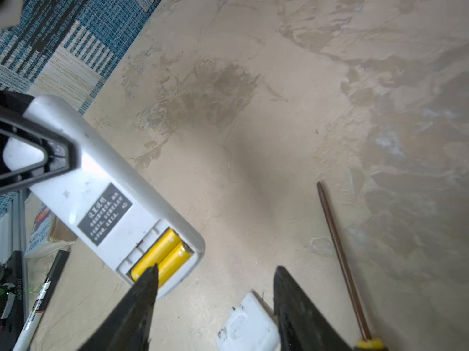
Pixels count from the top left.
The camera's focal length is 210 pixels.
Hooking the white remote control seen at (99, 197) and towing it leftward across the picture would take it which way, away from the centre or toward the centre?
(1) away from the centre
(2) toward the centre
(1)
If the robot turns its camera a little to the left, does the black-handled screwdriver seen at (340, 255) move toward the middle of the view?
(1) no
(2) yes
(1)
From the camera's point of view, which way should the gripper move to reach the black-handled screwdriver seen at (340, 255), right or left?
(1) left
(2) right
(2)
